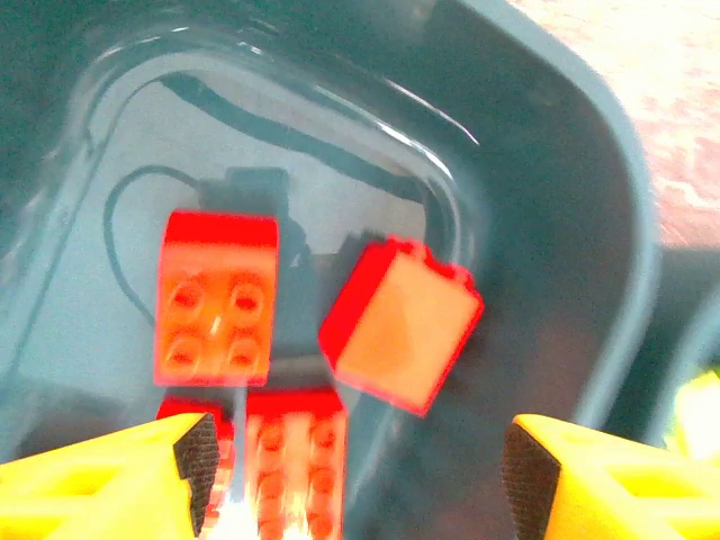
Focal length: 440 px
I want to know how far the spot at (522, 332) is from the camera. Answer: The depth is 5.0 inches.
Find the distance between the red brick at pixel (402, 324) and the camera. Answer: Approximately 4.9 inches.
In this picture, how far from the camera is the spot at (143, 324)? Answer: Estimated at 5.4 inches.
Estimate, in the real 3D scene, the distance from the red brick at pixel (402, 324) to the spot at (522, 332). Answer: Close to 1.4 inches.
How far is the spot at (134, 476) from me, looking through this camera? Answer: Looks like 2.5 inches.
